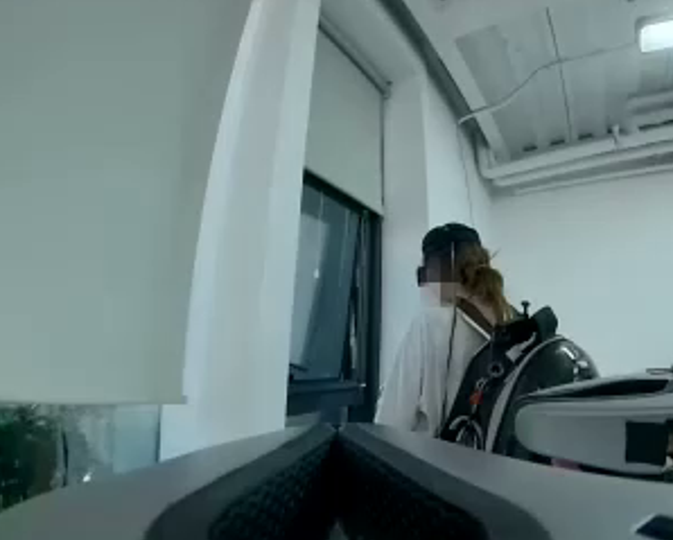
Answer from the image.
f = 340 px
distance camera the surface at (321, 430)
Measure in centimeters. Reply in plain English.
From the viewpoint of this photo, the surface at (321, 430) is 10.6cm away.

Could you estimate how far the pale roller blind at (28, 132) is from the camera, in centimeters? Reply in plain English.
The pale roller blind at (28, 132) lies at roughly 41.5cm from the camera.

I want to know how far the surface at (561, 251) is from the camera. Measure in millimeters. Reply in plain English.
The surface at (561, 251) sits 2125mm from the camera.

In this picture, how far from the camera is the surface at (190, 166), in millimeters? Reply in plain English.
The estimated depth of the surface at (190, 166) from the camera is 679mm.

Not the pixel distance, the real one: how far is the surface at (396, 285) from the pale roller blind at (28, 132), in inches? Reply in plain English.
The Euclidean distance from the surface at (396, 285) to the pale roller blind at (28, 132) measures 46.1in.

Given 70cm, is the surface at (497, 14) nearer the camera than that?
no

